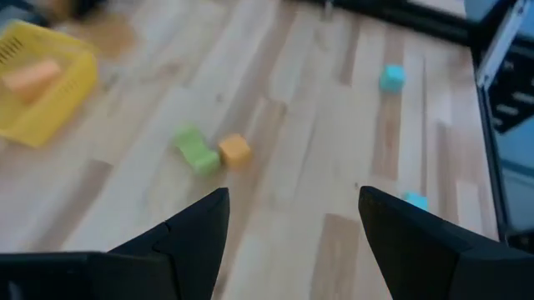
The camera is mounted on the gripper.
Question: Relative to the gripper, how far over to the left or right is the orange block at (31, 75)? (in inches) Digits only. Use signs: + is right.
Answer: -12.4

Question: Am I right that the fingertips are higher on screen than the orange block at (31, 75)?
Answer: no

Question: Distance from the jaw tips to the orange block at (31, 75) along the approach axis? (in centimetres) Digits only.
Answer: 25.6

